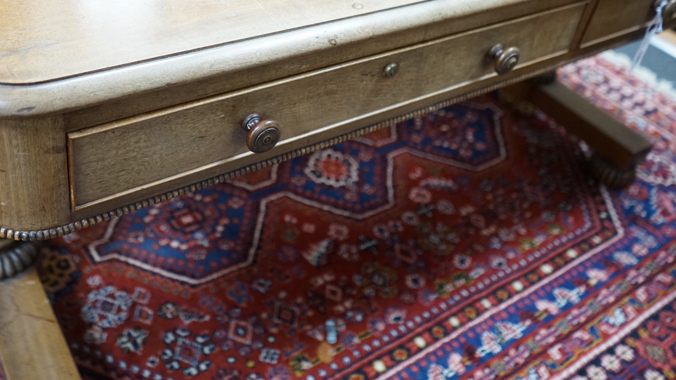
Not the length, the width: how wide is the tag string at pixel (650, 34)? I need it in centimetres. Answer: 1.4 cm.
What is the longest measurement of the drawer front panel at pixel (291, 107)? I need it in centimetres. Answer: 58.9 cm.
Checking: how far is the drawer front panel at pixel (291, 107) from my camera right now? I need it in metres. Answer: 1.098 m.
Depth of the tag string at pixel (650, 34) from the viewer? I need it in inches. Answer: 56.2 in.
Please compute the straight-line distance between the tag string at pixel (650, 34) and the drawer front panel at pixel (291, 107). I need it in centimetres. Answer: 62.2 cm.
